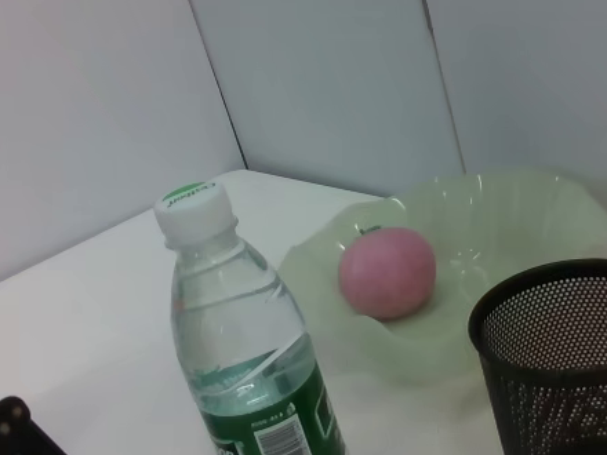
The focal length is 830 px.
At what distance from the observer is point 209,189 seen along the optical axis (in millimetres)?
361

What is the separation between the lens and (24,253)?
2.952 ft

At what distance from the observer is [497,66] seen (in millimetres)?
584

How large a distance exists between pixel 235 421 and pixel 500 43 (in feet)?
1.101

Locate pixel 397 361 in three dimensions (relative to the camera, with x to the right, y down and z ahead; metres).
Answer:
(0.054, 0.077, 0.479)

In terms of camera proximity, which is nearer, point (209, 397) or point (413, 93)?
point (209, 397)

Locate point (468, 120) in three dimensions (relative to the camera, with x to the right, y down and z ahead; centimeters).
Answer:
(12.7, -8.2, 63.7)

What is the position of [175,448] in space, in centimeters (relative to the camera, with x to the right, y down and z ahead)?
(-7.7, 13.4, 51.5)

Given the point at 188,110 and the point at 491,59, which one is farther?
the point at 188,110

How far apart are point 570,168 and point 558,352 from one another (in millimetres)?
226

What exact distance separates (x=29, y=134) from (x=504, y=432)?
2.210 ft

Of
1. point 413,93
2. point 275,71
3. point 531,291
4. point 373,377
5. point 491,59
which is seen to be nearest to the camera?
point 531,291

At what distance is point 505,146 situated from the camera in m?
0.617

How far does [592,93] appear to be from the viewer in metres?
0.526

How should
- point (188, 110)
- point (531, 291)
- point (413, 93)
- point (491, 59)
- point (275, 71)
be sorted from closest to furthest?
point (531, 291)
point (491, 59)
point (413, 93)
point (275, 71)
point (188, 110)

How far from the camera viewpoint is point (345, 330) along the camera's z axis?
0.493 m

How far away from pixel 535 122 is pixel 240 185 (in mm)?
441

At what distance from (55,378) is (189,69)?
43.8 centimetres

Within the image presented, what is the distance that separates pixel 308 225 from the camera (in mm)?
783

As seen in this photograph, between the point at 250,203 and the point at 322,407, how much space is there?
0.514m

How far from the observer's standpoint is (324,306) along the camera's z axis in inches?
22.22

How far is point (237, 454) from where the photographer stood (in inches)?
15.07
